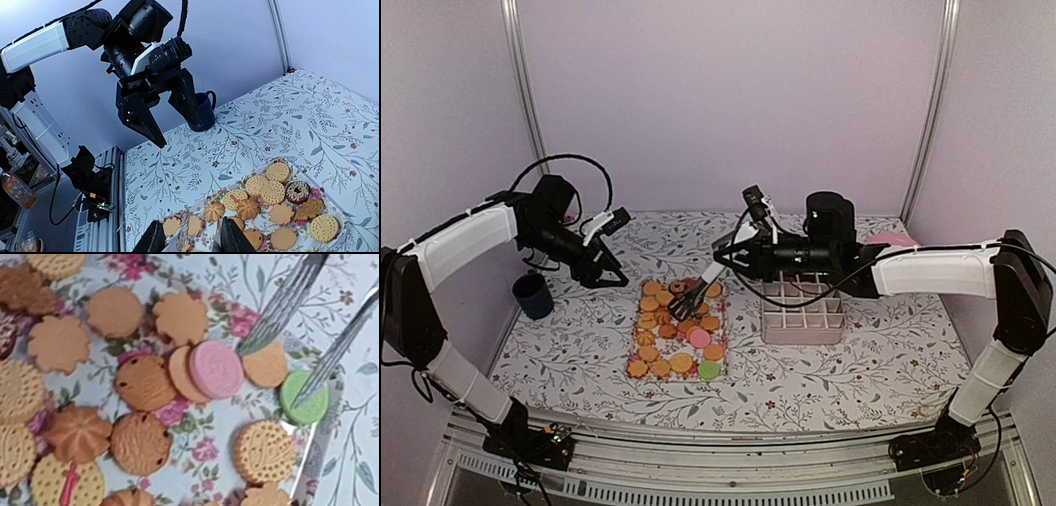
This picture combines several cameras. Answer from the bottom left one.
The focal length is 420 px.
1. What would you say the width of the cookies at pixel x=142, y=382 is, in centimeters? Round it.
4
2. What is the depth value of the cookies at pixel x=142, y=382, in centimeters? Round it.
29
